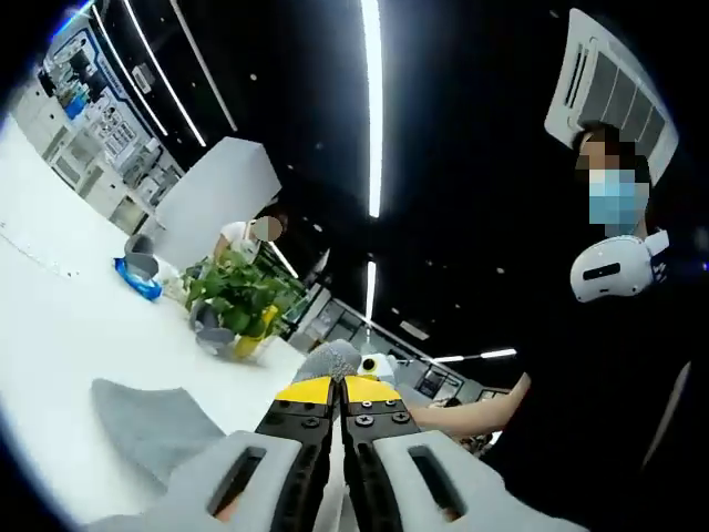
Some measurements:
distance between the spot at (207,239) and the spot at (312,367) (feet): 11.8
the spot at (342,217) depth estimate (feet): 13.3
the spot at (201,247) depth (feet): 9.7
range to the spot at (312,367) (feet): 0.4
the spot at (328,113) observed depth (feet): 7.8
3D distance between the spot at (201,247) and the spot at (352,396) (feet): 11.9
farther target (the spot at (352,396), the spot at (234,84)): spot at (234,84)
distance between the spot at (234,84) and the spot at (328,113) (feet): 5.8
